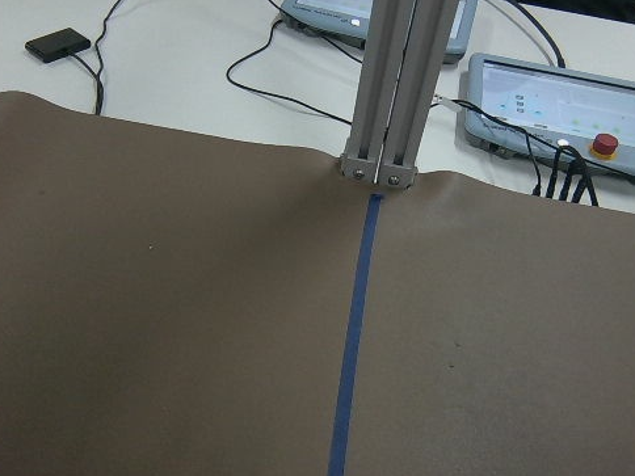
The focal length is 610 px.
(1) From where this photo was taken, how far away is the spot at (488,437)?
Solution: 40.1 centimetres
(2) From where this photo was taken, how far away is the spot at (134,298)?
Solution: 45.5 centimetres
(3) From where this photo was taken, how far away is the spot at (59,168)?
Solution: 54.7 centimetres
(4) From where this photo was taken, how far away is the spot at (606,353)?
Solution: 45.9 centimetres
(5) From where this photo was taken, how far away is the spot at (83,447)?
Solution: 37.4 centimetres
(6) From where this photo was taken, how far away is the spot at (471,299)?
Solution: 48.5 centimetres
